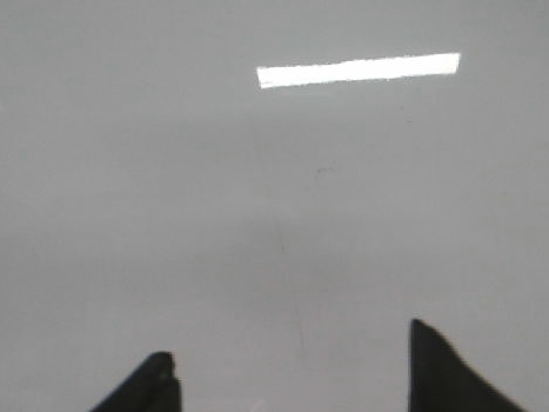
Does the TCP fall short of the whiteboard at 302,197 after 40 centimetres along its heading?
nope
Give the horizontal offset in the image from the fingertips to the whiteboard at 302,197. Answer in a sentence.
The left/right gap between the gripper fingers and the whiteboard at 302,197 measures 0.4 centimetres to the right.
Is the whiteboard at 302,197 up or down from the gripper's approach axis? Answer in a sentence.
In the end effector's frame, pointing straight at the whiteboard at 302,197 requires the gripper to move down.
